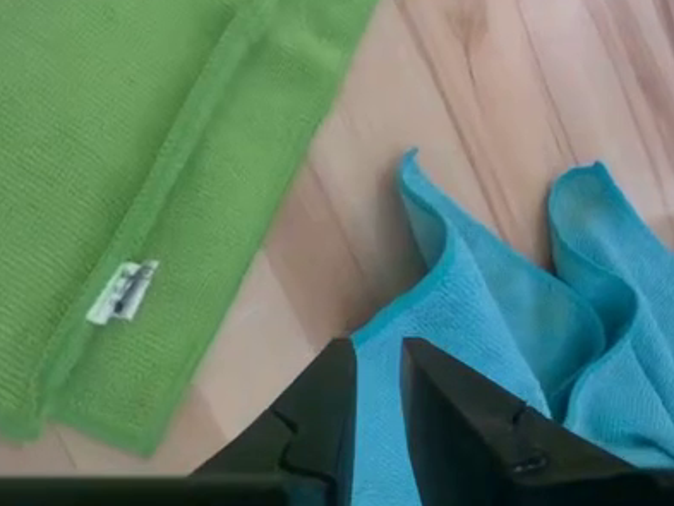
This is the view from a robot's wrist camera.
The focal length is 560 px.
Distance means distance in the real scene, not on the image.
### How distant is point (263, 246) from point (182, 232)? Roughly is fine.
30 millimetres

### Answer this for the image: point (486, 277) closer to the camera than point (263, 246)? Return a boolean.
false

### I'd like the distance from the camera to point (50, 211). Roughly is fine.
169 millimetres

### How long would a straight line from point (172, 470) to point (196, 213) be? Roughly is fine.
87 millimetres

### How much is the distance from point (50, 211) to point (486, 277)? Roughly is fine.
175 millimetres

